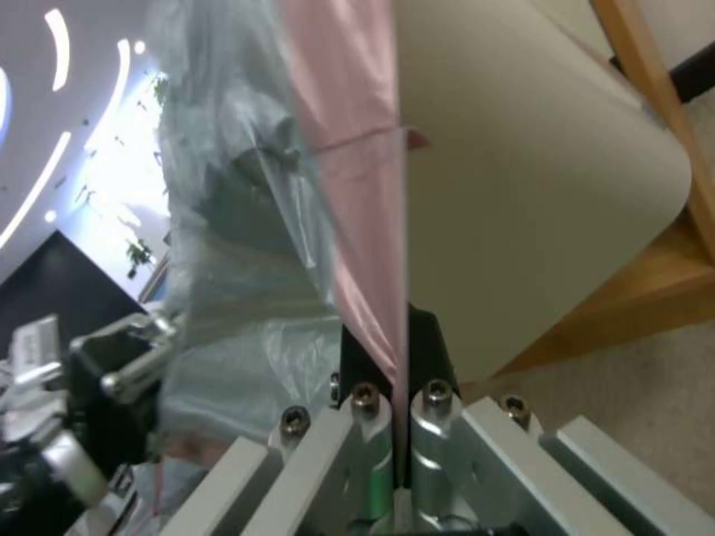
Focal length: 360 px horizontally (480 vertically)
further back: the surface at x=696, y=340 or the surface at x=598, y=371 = The surface at x=598, y=371.
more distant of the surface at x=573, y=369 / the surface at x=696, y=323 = The surface at x=573, y=369.
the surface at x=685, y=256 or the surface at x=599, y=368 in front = The surface at x=685, y=256.
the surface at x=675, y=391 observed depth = 0.408 m.
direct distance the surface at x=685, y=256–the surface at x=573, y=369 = 0.170 m.
